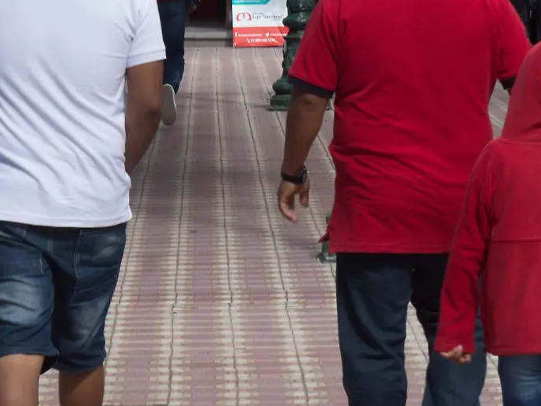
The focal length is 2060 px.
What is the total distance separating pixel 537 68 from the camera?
4.72 metres

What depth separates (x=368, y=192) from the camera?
5281 millimetres

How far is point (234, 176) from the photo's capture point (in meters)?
13.5

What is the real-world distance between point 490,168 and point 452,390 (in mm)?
911

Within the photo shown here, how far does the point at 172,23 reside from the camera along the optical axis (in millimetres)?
15444

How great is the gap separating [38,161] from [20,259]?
0.25 metres

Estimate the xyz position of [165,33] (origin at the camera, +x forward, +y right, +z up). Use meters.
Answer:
(15.37, -0.77, 1.25)

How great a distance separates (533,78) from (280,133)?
11.5m

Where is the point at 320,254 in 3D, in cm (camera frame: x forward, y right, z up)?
(1021, 25, -25)

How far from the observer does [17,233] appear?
17.0ft

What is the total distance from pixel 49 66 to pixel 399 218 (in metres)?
0.96

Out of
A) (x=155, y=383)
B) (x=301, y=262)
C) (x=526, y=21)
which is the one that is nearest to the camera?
(x=155, y=383)

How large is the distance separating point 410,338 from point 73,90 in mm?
3207

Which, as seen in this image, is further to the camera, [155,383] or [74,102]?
[155,383]

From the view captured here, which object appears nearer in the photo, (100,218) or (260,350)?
(100,218)

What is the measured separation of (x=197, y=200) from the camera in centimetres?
1245

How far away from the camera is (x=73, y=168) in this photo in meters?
5.21

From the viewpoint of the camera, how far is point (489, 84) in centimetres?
536

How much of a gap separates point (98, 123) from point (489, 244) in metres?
1.09

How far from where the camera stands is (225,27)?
2827cm

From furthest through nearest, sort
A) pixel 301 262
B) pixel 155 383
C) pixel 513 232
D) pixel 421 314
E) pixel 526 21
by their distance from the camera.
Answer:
pixel 526 21, pixel 301 262, pixel 155 383, pixel 421 314, pixel 513 232

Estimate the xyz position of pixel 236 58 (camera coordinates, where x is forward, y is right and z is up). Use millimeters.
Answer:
(24482, -395, 1711)
